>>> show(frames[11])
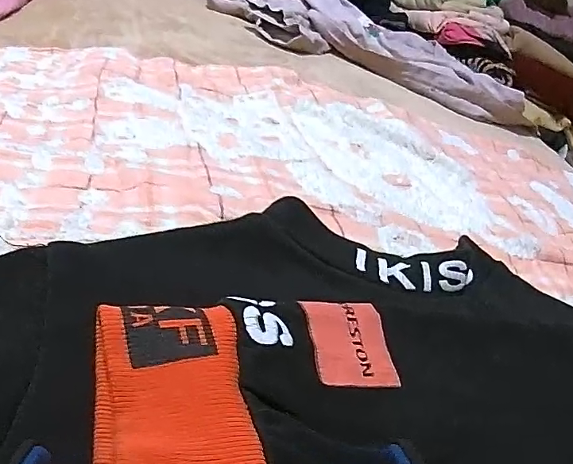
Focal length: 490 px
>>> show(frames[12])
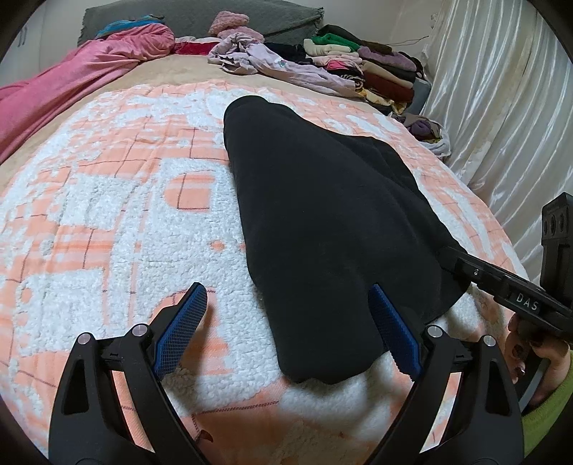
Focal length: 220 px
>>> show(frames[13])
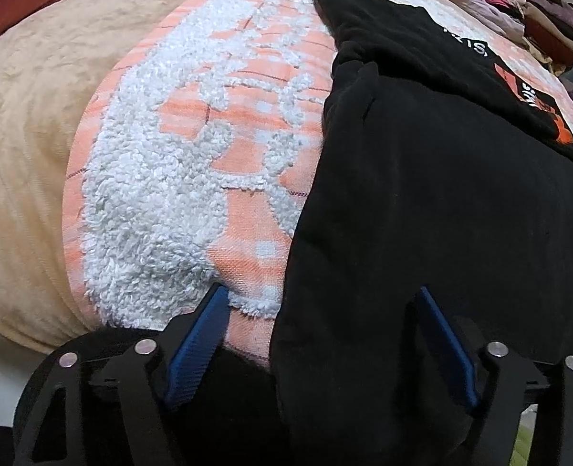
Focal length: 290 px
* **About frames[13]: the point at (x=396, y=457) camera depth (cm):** 8
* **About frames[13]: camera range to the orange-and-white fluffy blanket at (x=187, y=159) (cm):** 12
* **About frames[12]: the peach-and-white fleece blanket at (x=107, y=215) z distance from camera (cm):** 14
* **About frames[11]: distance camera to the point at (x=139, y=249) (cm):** 20
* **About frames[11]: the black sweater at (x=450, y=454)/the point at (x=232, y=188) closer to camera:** black sweater at (x=450, y=454)
